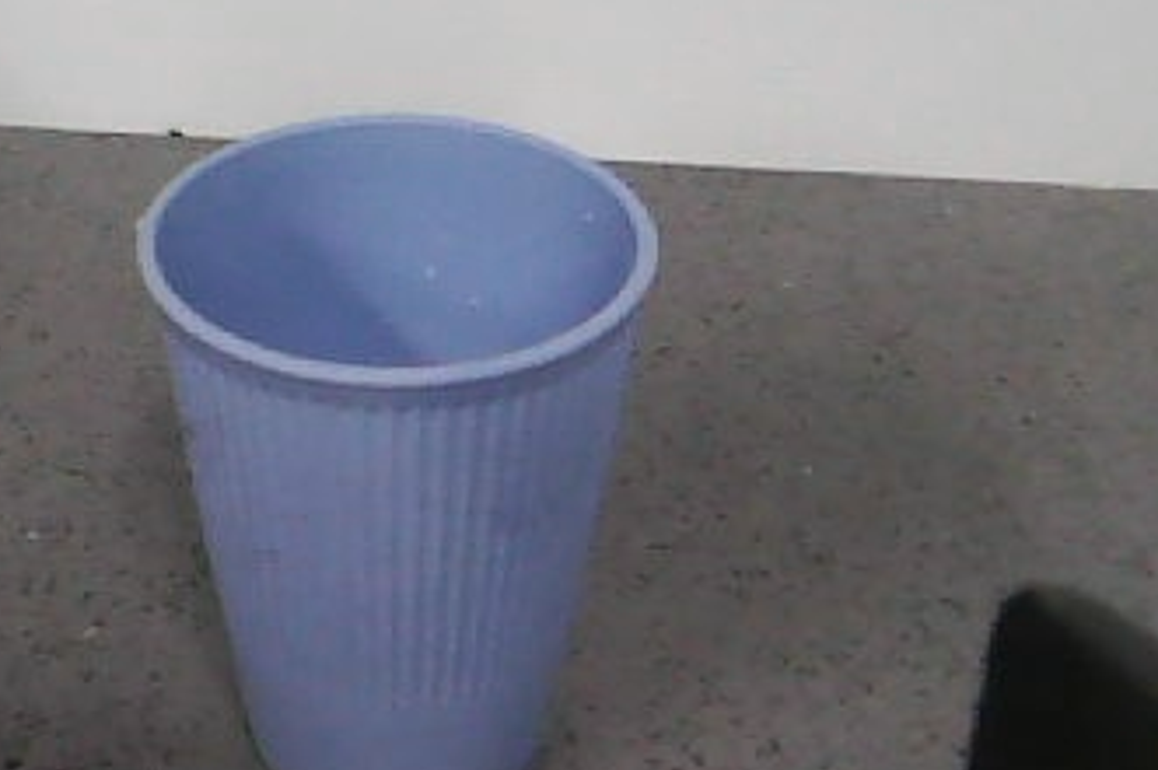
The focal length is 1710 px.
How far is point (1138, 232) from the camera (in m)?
0.47
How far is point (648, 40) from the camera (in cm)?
49.0
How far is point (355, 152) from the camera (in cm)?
30.7
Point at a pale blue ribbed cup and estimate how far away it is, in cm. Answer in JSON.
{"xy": [400, 299], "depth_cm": 31.9}
